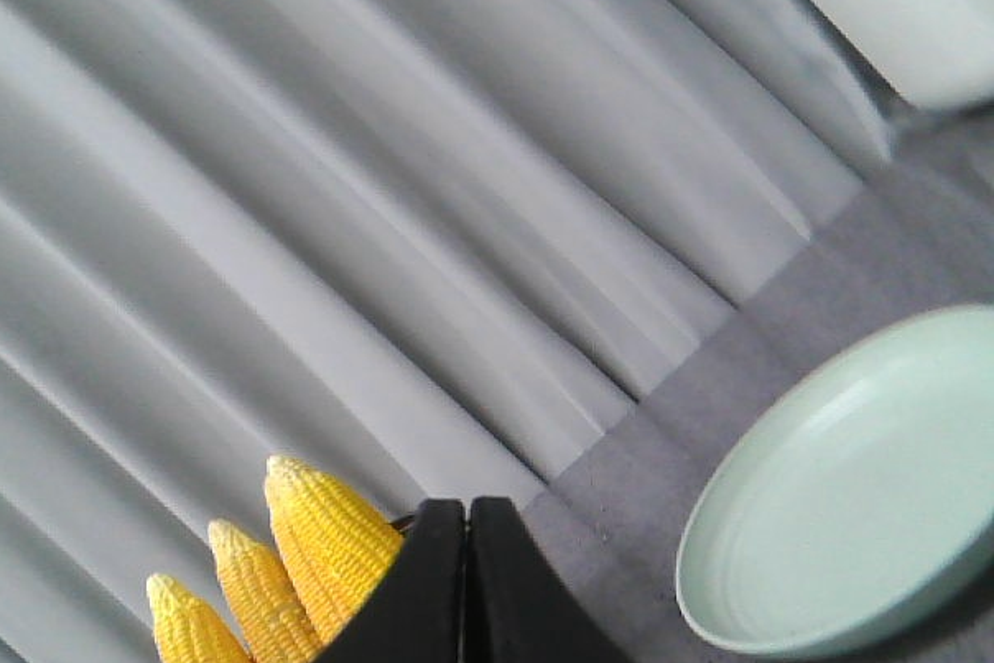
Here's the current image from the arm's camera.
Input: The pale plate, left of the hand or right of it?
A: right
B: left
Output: A
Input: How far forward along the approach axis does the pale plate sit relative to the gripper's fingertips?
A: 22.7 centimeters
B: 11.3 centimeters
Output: A
